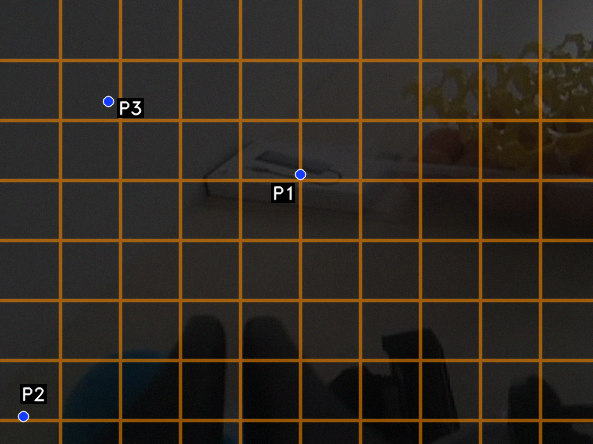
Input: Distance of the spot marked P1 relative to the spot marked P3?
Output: Around 8.1 inches
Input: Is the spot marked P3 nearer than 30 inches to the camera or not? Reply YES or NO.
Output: YES
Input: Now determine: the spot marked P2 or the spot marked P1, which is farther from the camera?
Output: The spot marked P1
